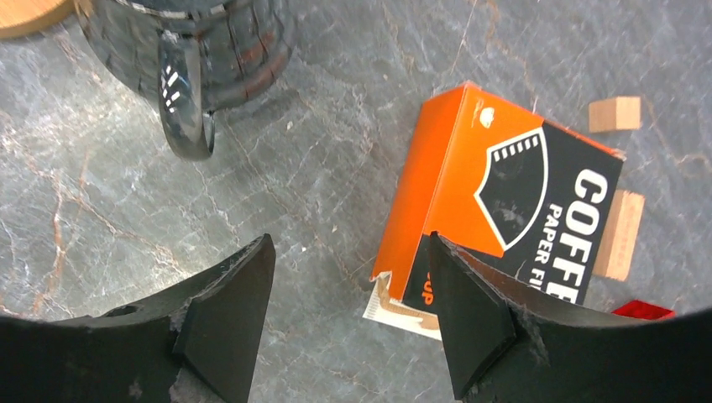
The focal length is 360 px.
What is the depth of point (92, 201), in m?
0.20
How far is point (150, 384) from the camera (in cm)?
6.1
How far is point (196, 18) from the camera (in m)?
0.13
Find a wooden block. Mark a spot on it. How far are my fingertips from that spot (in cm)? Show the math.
Where the fingertips would meet: at (350, 243), depth ≈ 15.0 cm
Wooden block: at (614, 258), depth ≈ 30.0 cm
Forward = object depth - fingertip depth = 30.0 - 15.0 = 15.0 cm
Right of the fingertips ≈ 21.8 cm
Down from the fingertips ≈ 3.0 cm
Total distance = √(forward² + right² + down²) = √(15.0² + 21.8² + 3.0²) = 26.6 cm
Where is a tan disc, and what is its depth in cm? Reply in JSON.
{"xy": [23, 20], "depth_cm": 18.0}
